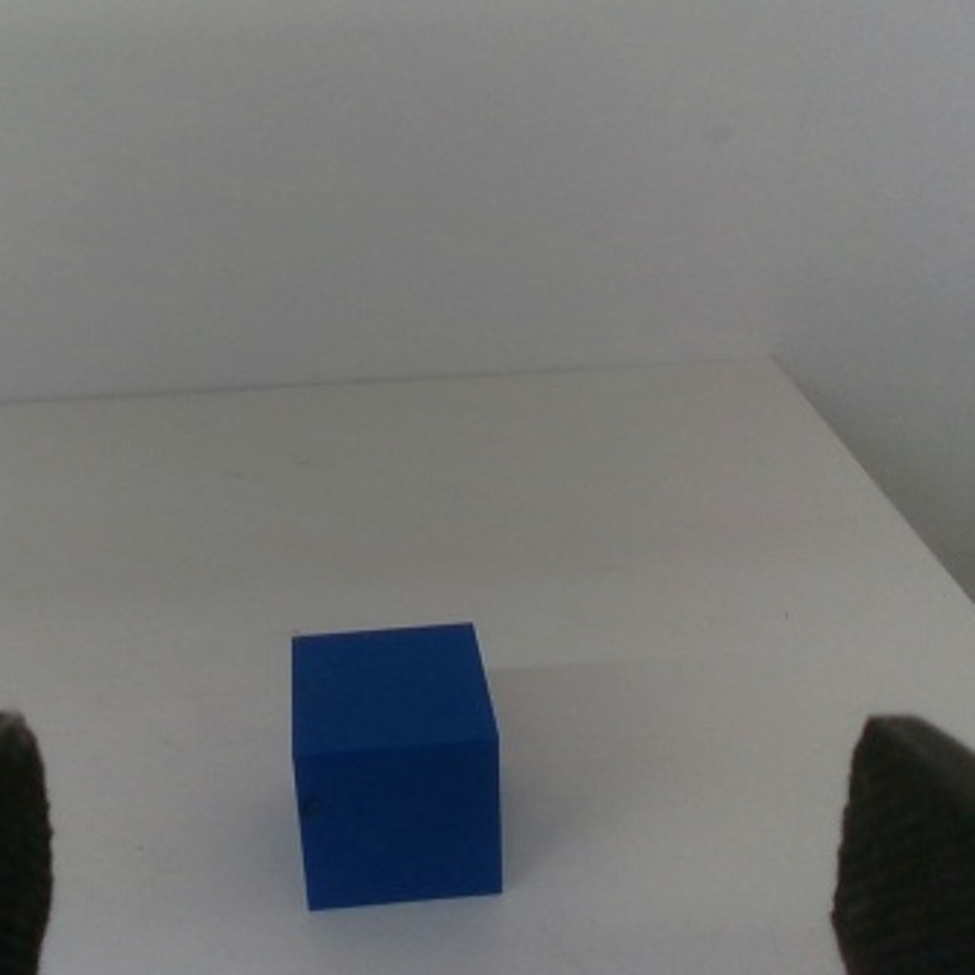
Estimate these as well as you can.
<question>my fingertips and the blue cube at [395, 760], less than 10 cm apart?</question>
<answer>No.</answer>
